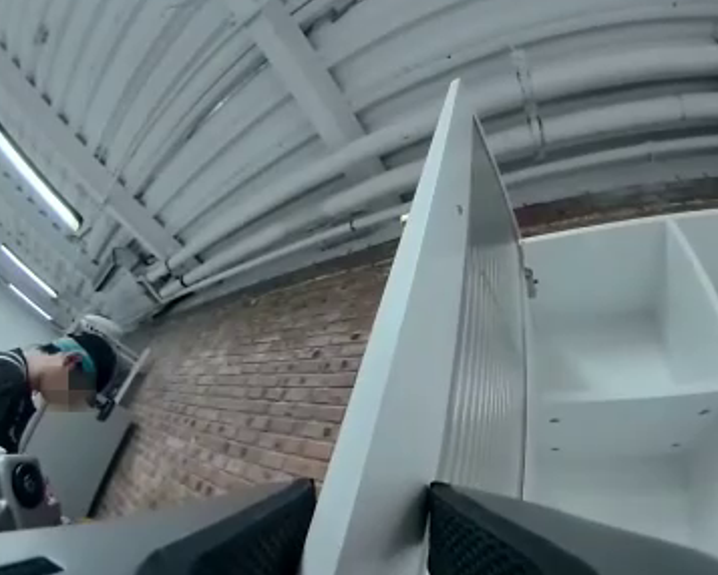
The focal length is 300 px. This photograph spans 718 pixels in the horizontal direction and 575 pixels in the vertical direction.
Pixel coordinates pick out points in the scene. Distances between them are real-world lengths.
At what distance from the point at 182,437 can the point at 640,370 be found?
1.696 m

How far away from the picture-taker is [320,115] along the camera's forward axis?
125.4cm

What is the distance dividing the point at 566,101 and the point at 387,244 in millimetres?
936

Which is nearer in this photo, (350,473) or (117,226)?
(350,473)

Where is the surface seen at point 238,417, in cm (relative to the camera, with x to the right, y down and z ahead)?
(-49.3, 51.2, 110.7)

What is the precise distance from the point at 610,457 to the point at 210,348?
188.1 cm

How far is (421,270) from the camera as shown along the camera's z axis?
5.16 inches

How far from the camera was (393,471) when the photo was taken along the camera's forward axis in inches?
3.65

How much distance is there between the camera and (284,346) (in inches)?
50.44

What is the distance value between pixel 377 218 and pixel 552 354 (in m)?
0.957

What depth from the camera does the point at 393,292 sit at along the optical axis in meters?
0.124

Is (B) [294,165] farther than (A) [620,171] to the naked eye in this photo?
Yes

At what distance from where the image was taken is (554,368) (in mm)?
553

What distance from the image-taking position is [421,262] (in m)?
0.132

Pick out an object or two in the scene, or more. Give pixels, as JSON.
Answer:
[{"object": "ribbed panel", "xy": [483, 350]}]

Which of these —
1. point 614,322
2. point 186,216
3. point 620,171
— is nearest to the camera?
point 614,322

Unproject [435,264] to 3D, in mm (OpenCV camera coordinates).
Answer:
(36, -11, 141)

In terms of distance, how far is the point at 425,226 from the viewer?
0.469 feet
